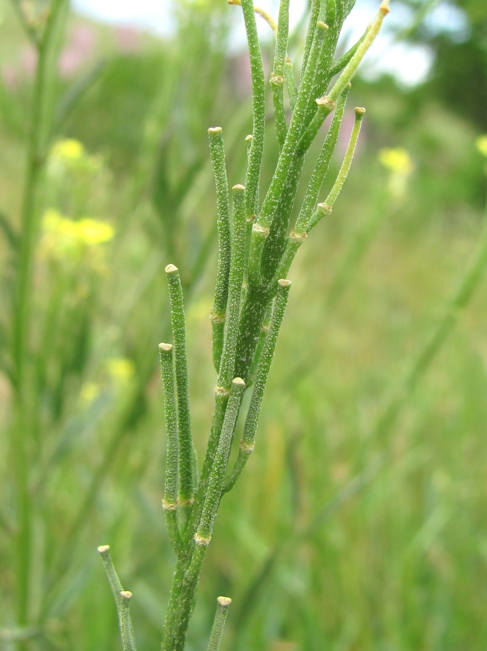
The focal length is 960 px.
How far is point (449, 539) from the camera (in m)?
0.398
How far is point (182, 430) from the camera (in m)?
0.164
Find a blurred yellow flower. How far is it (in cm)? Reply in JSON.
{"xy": [72, 233], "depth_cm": 29.6}
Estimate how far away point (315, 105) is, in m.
0.161
